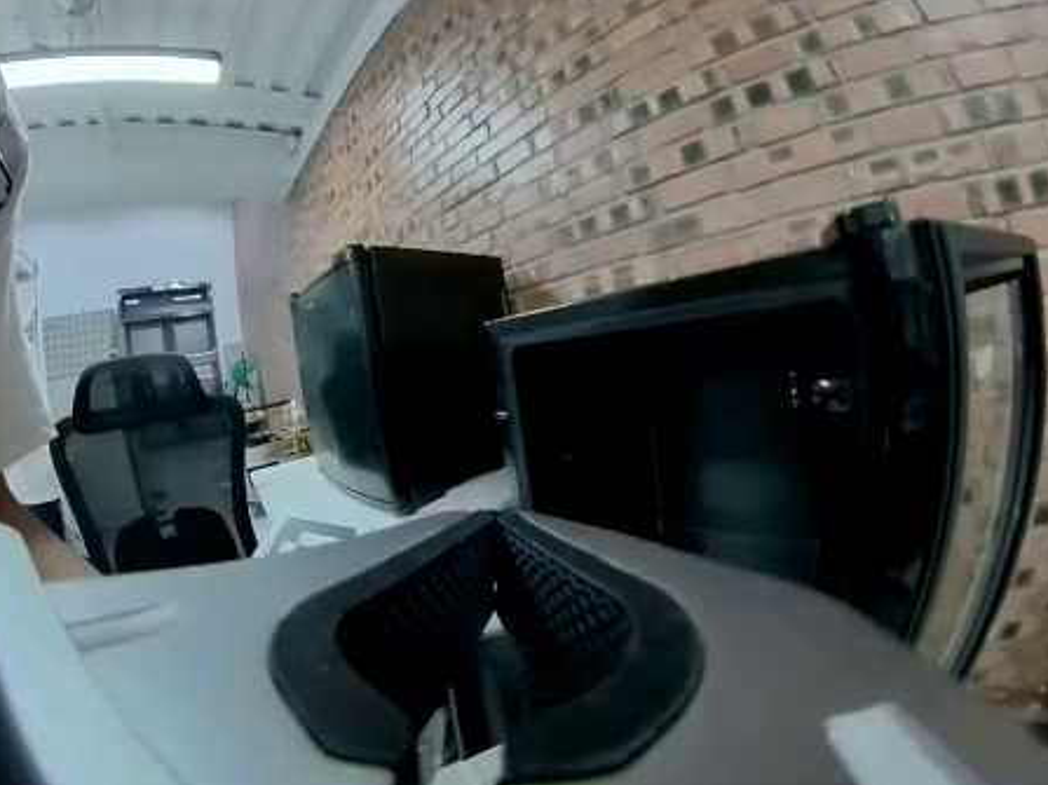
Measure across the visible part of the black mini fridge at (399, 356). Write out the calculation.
Real size ≈ 45.2 cm
Edge pixels: (399, 249), (399, 509)
Apparent size = 509 - 249 = 260 px
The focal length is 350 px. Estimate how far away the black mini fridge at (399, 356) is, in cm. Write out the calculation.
Depth = focal length · real size / apparent size = 350 · 45.2 / 260 = 60.8 cm
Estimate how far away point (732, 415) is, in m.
0.472
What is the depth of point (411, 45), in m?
1.045
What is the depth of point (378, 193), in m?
1.292
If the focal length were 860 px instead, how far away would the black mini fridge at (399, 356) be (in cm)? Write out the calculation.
Depth = focal length · real size / apparent size = 860 · 45.2 / 260 = 149.5 cm
